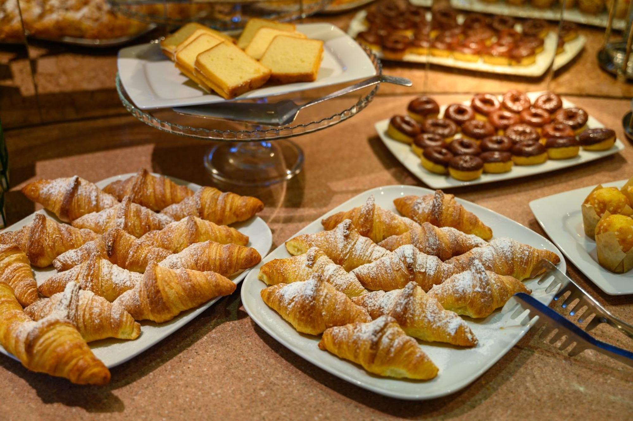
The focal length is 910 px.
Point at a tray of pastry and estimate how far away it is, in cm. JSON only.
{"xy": [398, 291], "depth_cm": 92.8}
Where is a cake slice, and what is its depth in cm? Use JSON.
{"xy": [229, 70], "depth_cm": 109.7}
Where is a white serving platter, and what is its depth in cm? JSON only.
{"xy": [441, 355], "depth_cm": 90.5}
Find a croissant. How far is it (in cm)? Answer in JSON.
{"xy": [172, 293], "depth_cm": 92.9}
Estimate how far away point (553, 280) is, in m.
0.962
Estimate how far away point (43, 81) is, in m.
1.317
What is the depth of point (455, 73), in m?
1.434
